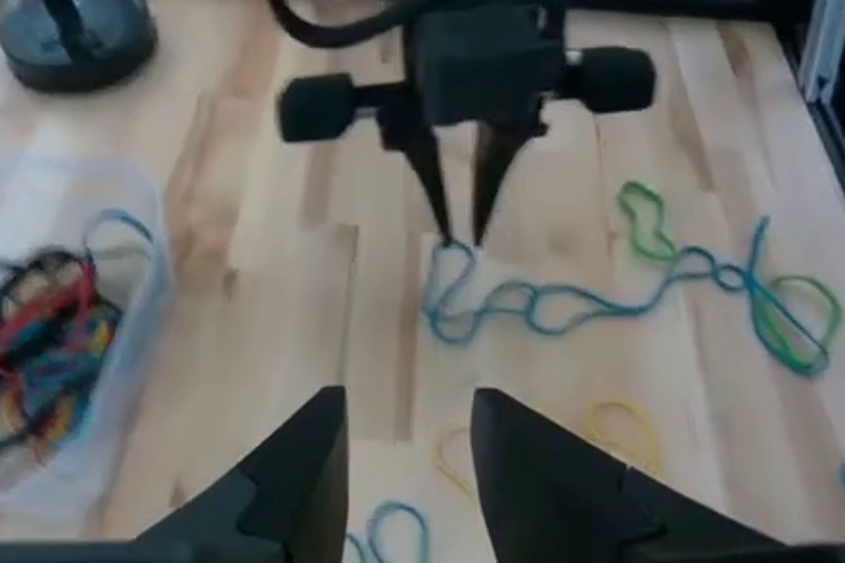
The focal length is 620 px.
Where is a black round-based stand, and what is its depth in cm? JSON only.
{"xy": [75, 62], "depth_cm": 49.3}
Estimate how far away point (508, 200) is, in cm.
45.4
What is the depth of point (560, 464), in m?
0.075
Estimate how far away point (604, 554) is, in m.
0.061
